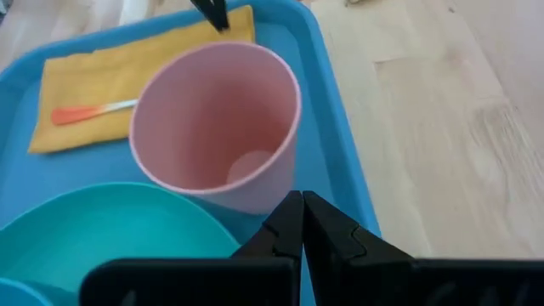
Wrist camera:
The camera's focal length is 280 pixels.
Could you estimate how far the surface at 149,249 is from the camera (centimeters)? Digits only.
20.9

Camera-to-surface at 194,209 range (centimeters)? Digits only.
19.0

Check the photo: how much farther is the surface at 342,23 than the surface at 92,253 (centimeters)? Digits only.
7.3

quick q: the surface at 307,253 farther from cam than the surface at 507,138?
no

